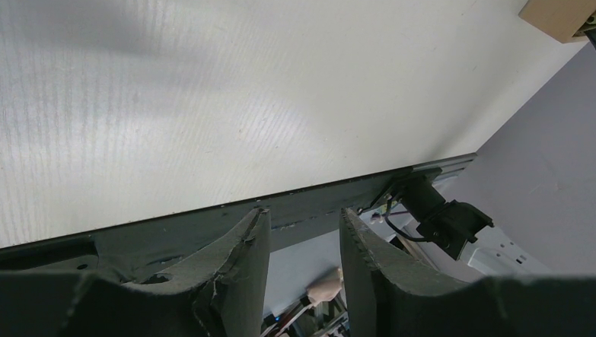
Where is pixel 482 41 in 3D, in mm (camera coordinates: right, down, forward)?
(186, -128, 327)

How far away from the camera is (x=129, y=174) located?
0.20 metres

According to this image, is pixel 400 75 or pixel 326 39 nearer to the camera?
pixel 326 39

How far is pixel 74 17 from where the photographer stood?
0.12m

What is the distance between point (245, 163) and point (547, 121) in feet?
2.24

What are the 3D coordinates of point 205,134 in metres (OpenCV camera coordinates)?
(-0.058, -0.021, 0.209)

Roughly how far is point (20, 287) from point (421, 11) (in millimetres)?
266

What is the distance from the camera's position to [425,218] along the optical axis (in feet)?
1.76

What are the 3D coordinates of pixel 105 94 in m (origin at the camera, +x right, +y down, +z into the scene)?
(-0.089, -0.034, 0.154)

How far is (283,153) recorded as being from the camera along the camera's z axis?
10.93 inches

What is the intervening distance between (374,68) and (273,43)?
10.4 centimetres

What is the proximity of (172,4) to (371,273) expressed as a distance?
0.438ft

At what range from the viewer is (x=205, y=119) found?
200mm

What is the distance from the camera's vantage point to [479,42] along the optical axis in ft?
1.07

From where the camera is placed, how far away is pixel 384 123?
342mm

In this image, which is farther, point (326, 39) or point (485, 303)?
point (326, 39)

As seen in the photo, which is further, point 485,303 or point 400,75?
point 400,75

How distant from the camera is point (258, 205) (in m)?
0.33

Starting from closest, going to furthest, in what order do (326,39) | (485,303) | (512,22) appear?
(485,303)
(326,39)
(512,22)

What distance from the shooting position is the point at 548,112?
647 millimetres

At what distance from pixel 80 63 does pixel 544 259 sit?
0.90 m

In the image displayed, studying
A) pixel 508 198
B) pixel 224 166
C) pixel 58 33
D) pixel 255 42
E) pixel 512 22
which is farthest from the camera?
pixel 508 198

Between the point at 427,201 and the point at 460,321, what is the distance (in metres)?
0.54
